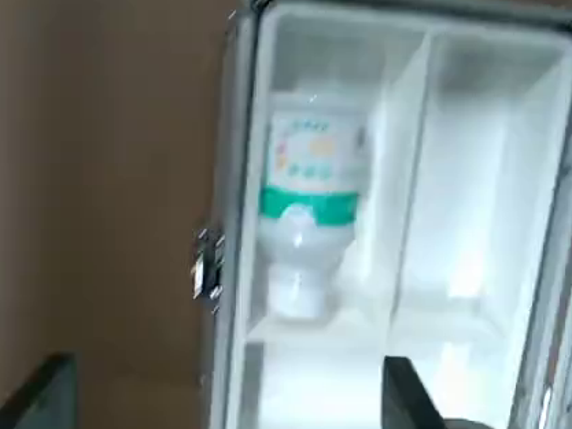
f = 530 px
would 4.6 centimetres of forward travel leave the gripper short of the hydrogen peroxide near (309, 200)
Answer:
yes
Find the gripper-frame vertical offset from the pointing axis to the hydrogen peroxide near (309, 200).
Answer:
up: 3.9 centimetres
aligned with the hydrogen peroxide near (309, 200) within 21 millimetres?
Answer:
no
